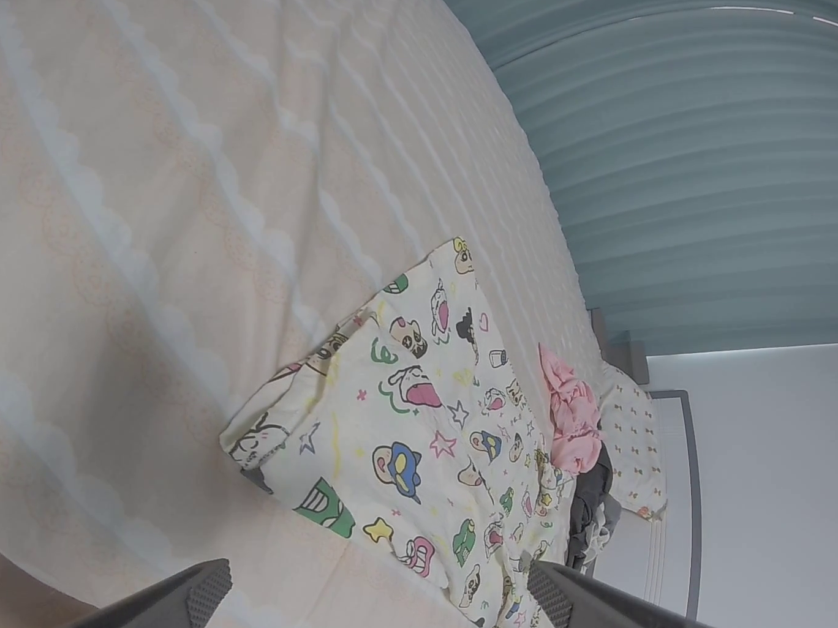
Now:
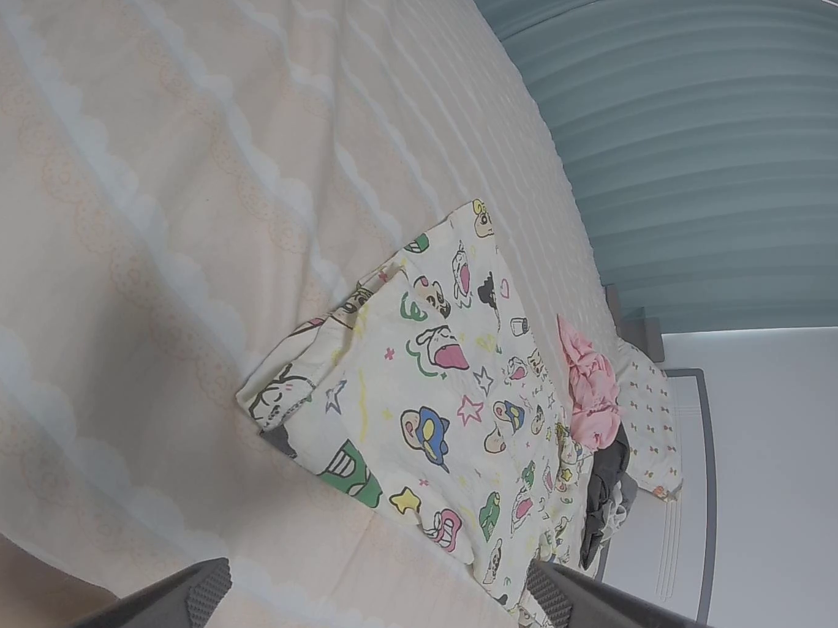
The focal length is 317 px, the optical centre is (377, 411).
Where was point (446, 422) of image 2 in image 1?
[418, 455]
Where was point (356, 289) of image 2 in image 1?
[333, 333]
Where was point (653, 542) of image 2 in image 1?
[638, 562]
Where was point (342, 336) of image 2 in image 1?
[315, 384]
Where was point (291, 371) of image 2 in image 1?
[267, 420]
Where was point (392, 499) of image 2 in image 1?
[366, 529]
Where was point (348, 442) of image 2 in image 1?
[322, 480]
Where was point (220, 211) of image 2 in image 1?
[207, 263]
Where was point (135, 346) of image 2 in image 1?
[129, 392]
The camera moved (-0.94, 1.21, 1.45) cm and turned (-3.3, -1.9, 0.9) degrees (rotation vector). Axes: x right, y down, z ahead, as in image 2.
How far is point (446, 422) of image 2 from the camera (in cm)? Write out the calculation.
In image 1: (418, 455)
Lens distortion: small
With the camera's turn undone = (418, 455) rotated by (3.3, 1.9, -0.9) degrees = (429, 436)
Shift in x = 429 - 446 = -17 px
Pixels from centre = 429 - 377 = 52 px
Depth = (focal length * move right - pixels from centre * move ahead) / shift = (317 * (-0.94) - 52 * 1.45) / (-17) = (-297.98 - 75.4) / (-17) = -373.38 / (-17) = 22.0 cm
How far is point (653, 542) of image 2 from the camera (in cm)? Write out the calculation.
In image 1: (638, 562)
Lens distortion: too large to triangulate
Depth by eye ~ 92.3 cm
